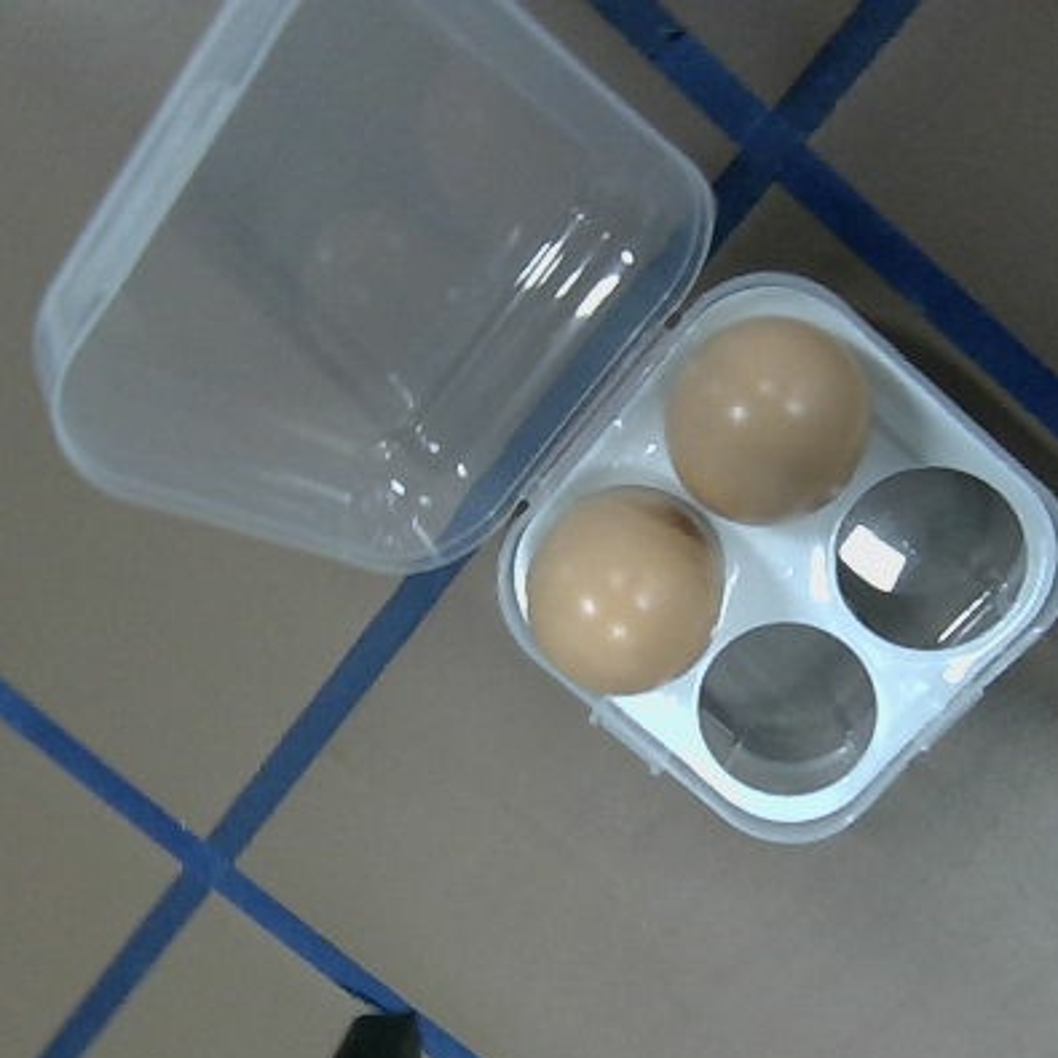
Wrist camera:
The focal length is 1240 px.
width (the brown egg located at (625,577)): 40 mm
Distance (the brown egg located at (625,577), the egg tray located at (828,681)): 75 mm
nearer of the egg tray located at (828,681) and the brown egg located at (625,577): the brown egg
